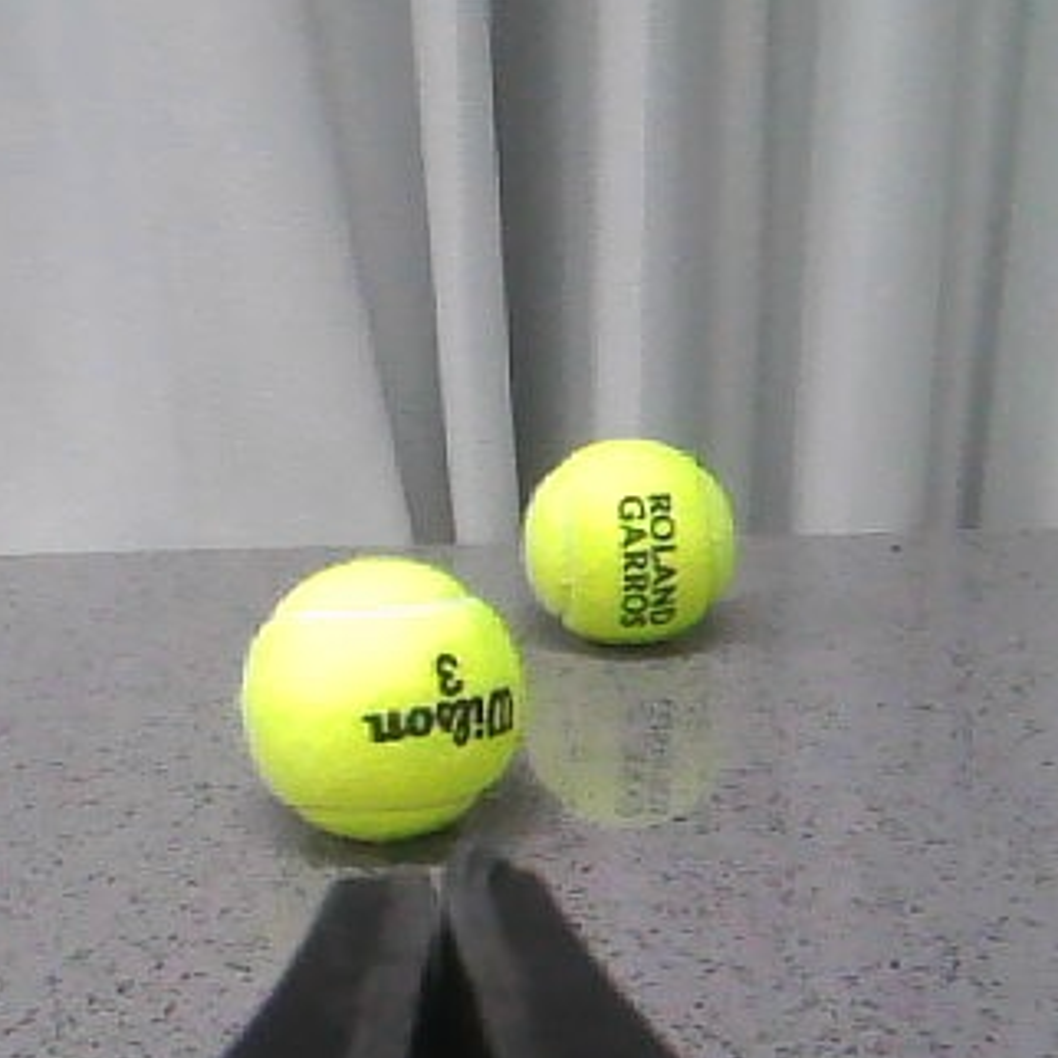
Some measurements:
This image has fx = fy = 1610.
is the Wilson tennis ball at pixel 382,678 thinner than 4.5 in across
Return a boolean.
True

